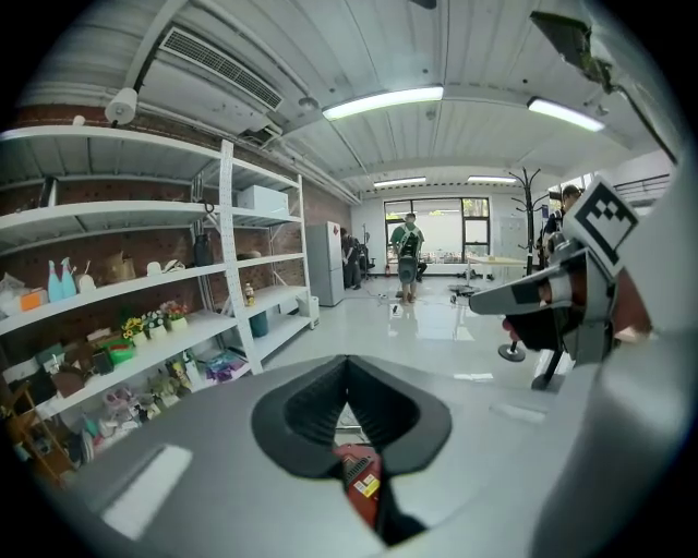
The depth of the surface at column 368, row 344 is 162.7 cm.
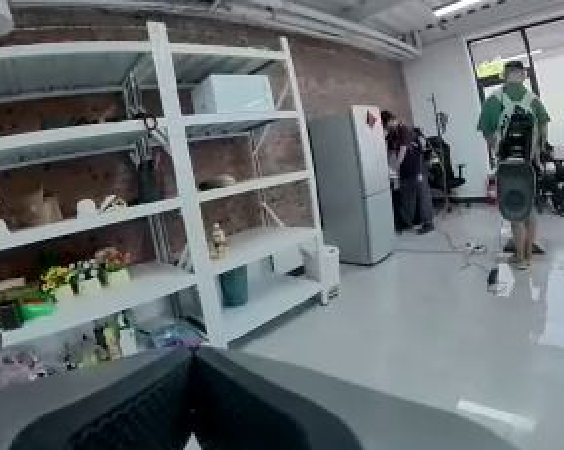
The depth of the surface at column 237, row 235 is 215.1 cm.
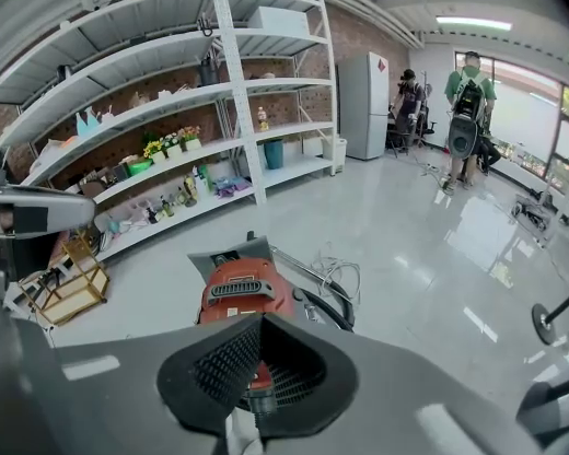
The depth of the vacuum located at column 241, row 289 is 28.2 cm.
